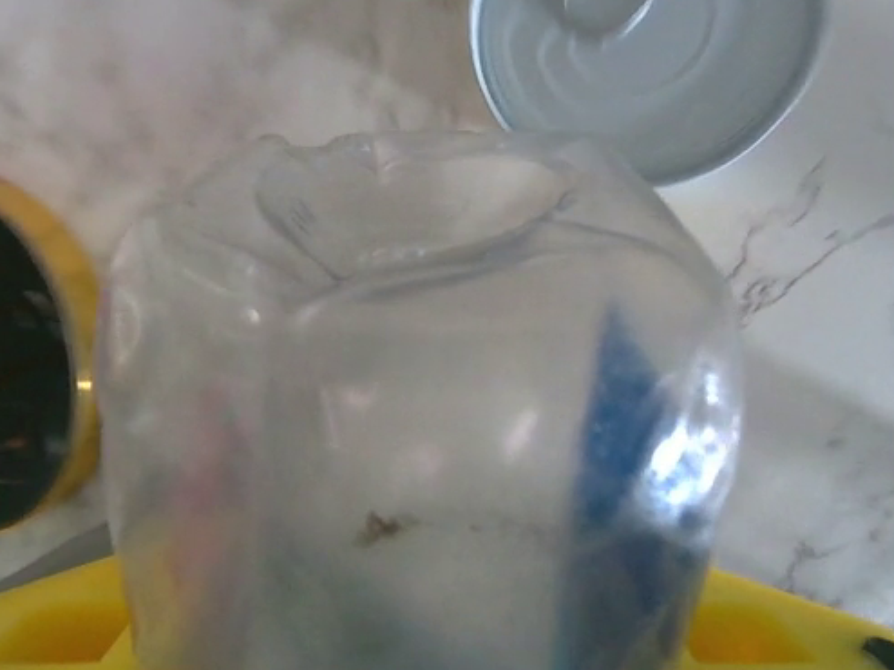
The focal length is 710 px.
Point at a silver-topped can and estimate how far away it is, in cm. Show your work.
Location: (650, 9)
Endpoints: (469, 19), (824, 19)
Size in pixels = 824 - 469 = 355 px
Real size: about 7.5 cm
Depth = focal length * real size / size in pixels = 710 * 7.5 / 355 = 15.0 cm
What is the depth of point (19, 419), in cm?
28.6
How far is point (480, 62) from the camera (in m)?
0.167
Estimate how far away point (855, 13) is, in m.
0.194
